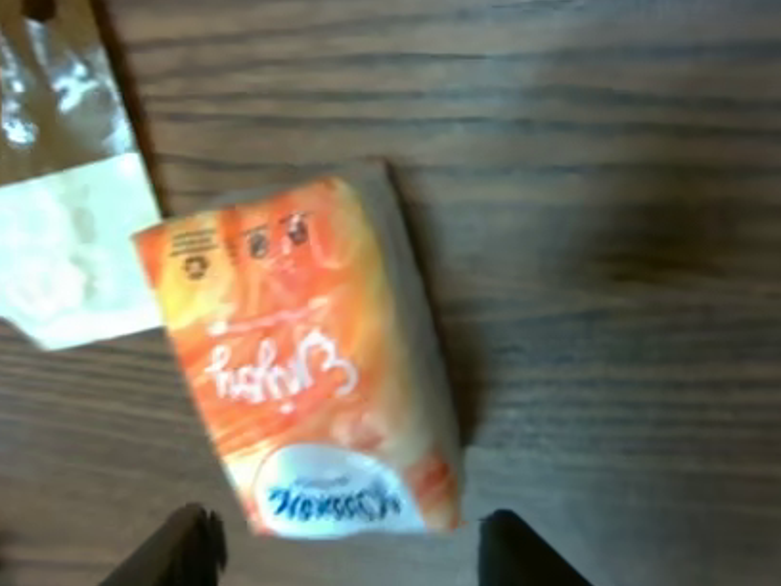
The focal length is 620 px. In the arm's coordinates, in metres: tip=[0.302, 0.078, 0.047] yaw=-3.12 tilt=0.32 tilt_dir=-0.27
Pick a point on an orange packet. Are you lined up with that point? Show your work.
Orange packet: pixel (282, 272)
Spot straight below the gripper: (402, 456)
Gap right in the image ~ -0.023 m
Gap up in the image ~ 0.034 m
Image right, in the arm's axes = (cos(yaw), sin(yaw)) = (cos(-3.12), sin(-3.12)) = (-1.000, -0.022)
Image up, in the arm's axes = (-sin(yaw), cos(yaw)) = (0.022, -1.000)
Move = gap right * image right + gap up * image up = -0.023 * (-1.000, -0.022) + 0.034 * (0.022, -1.000) = (0.024, -0.033) m
Goal = tip + move = (0.302, 0.078) + (0.024, -0.033) = (0.326, 0.045) m
Length of the move = sqrt(0.024**2 + (-0.033)**2) = 0.041 m
Lined up (within 0.02 m)? 0.041 >= 0.02, so no
